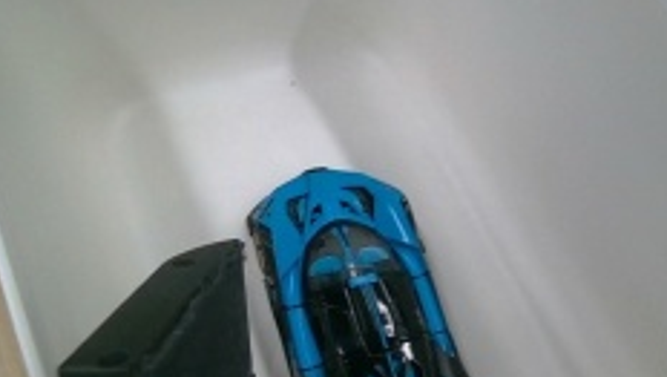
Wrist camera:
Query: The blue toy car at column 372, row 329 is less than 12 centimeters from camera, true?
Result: No
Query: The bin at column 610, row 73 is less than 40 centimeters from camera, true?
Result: Yes
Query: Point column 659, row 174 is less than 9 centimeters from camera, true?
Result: No
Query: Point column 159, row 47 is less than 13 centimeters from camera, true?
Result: No
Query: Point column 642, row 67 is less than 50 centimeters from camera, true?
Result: Yes
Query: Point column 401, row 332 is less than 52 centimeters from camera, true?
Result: Yes
